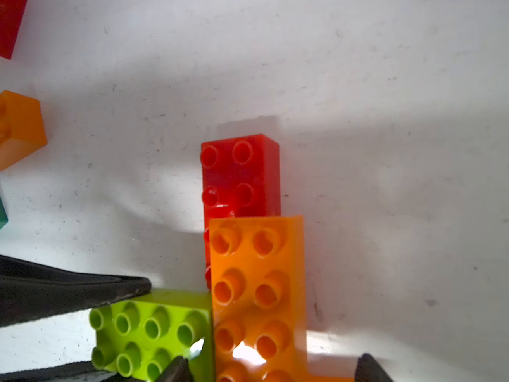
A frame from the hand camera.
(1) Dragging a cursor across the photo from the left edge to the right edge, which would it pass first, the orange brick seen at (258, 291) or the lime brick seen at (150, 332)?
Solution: the lime brick
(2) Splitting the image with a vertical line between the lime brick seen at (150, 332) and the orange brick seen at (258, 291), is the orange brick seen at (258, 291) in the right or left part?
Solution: right
